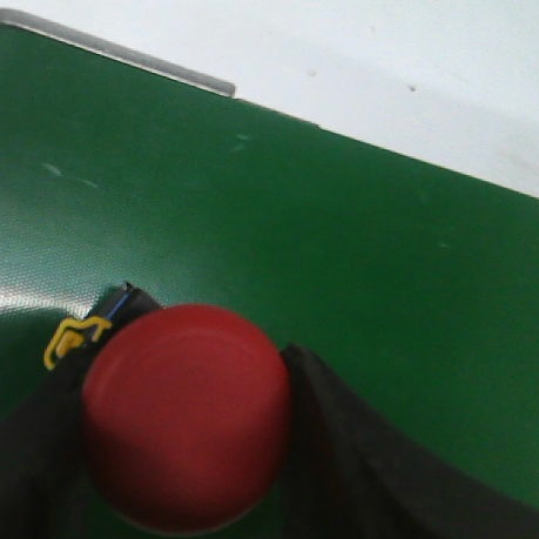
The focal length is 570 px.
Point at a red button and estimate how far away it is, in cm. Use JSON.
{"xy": [186, 392], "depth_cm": 10.4}
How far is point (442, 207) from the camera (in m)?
0.204
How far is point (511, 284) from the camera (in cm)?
20.7
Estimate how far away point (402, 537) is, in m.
0.068
